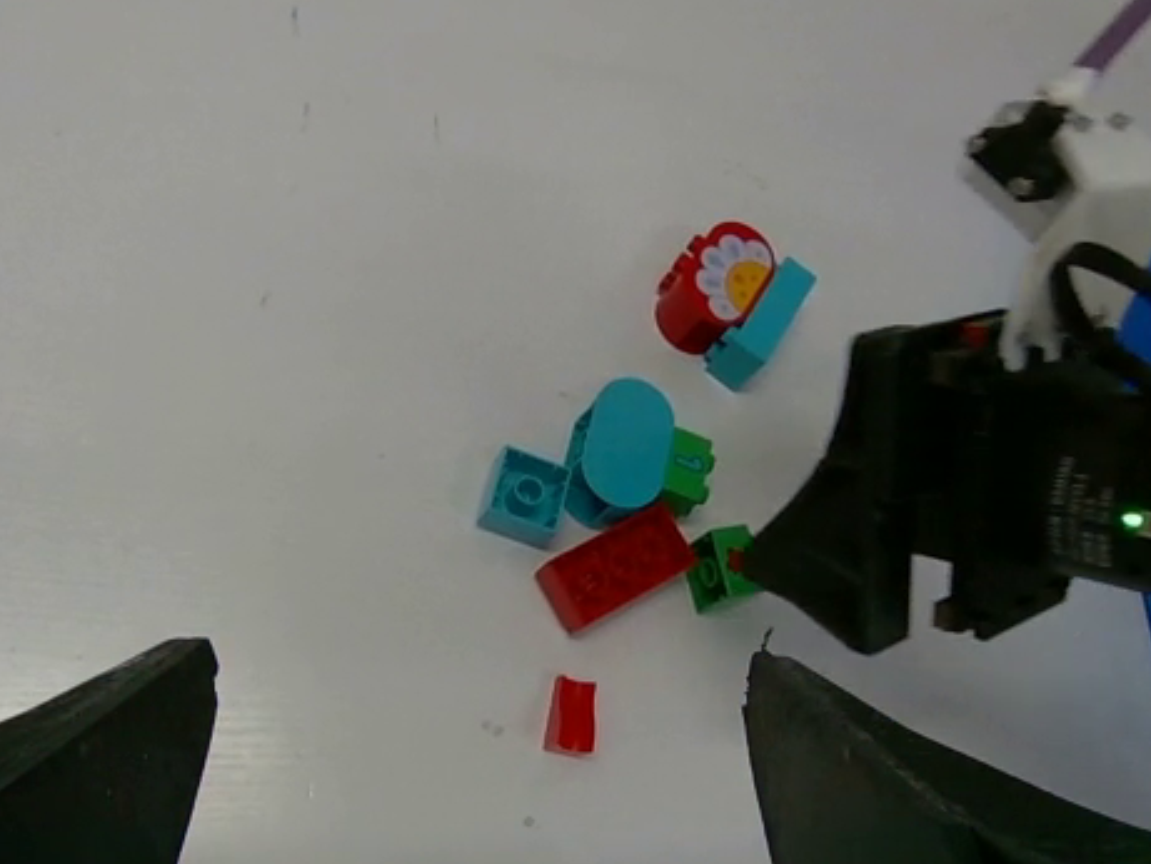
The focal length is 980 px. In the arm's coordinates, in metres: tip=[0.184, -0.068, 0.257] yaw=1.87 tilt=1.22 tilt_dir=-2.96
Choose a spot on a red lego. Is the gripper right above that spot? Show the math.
Red lego: at (595, 578)
Going straight down, the gripper lands at: (301, 799)
Error right in the image ≈ 0.114 m
Error up in the image ≈ 0.094 m
Image right, in the arm's axes = (cos(yaw), sin(yaw)) = (cos(1.87), sin(1.87)) = (-0.295, 0.956)
Image up, in the arm's axes = (-sin(yaw), cos(yaw)) = (-0.956, -0.295)
Move = error right × image right + error up × image up = 0.114 × (-0.295, 0.956) + 0.094 × (-0.956, -0.295) = (-0.123, 0.081) m
Goal = tip + move = (0.184, -0.068) + (-0.123, 0.081) = (0.061, 0.013) m
Distance to move = √((-0.123)² + 0.081²) = 0.147 m
Lined up (within 0.02 m)? 0.147 ≥ 0.02, so no
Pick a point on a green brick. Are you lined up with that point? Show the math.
Green brick: at (717, 583)
Going straight down, the gripper lands at: (301, 799)
Error right in the image ≈ 0.171 m
Error up in the image ≈ 0.097 m
Image right, in the arm's axes = (cos(yaw), sin(yaw)) = (cos(1.87), sin(1.87)) = (-0.295, 0.956)
Image up, in the arm's axes = (-sin(yaw), cos(yaw)) = (-0.956, -0.295)
Move = error right × image right + error up × image up = 0.171 × (-0.295, 0.956) + 0.097 × (-0.956, -0.295) = (-0.143, 0.135) m
Goal = tip + move = (0.184, -0.068) + (-0.143, 0.135) = (0.041, 0.067) m
Distance to move = √((-0.143)² + 0.135²) = 0.197 m
Lined up (within 0.02 m)? 0.197 ≥ 0.02, so no
